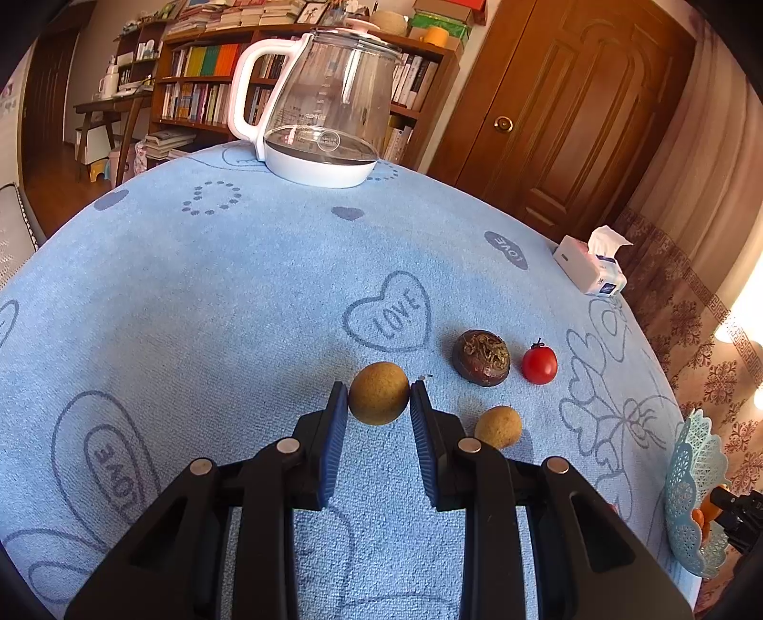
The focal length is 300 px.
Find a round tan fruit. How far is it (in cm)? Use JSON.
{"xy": [379, 394], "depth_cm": 11.5}
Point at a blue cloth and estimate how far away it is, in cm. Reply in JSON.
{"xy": [239, 296], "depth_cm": 16.3}
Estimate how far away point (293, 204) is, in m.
0.25
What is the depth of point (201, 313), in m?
0.14
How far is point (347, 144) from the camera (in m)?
0.29
